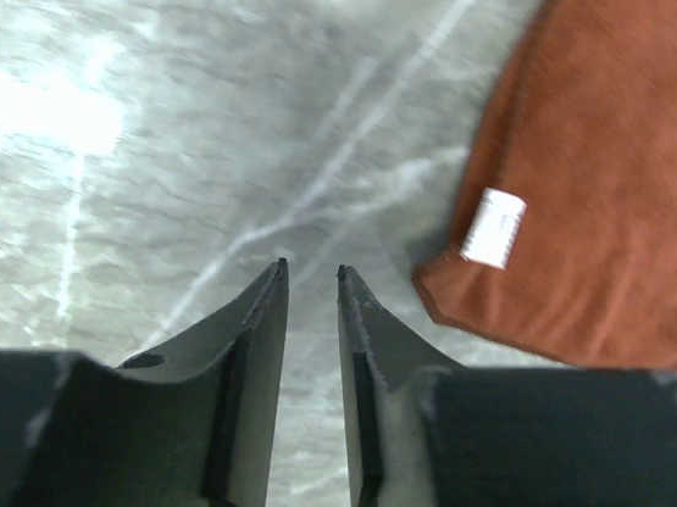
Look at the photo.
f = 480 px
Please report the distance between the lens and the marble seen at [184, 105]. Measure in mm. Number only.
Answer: 150
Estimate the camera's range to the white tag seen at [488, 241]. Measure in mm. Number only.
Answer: 163
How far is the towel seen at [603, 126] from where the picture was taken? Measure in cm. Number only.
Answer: 19.1
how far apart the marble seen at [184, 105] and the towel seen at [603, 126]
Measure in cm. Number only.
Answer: 16.1
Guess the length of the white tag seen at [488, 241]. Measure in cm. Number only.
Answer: 2.5
